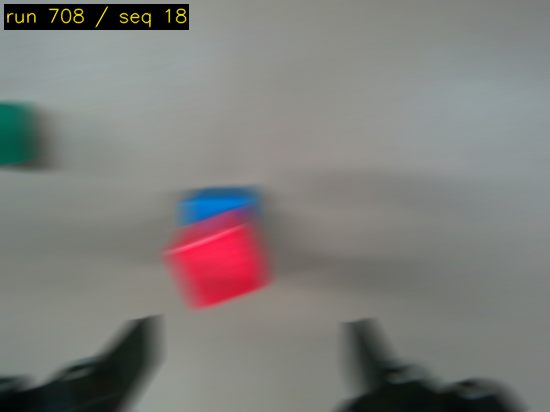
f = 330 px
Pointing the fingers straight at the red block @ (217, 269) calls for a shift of 0.028 m to the left and 0.012 m up.
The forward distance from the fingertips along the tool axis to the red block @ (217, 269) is 0.060 m.
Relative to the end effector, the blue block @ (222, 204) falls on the left.
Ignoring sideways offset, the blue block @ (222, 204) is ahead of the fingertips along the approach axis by 0.103 m.
